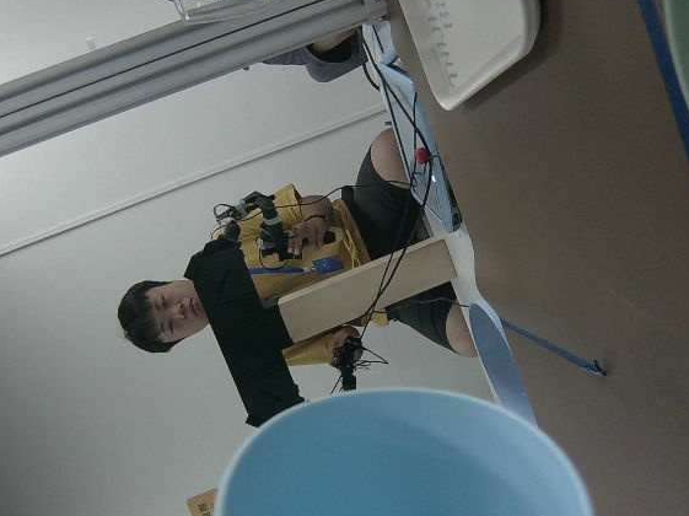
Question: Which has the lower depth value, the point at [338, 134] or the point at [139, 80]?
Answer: point at [139, 80]

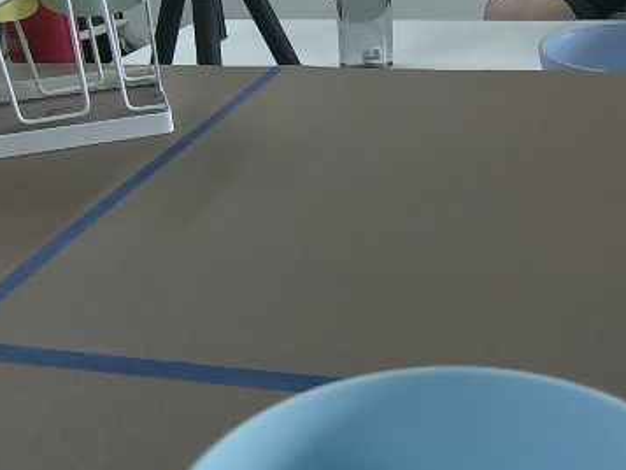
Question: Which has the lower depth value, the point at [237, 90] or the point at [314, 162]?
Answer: point at [314, 162]

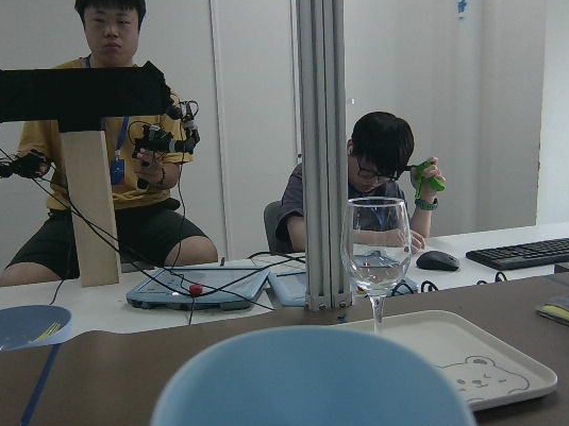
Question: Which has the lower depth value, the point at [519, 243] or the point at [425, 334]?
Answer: point at [425, 334]

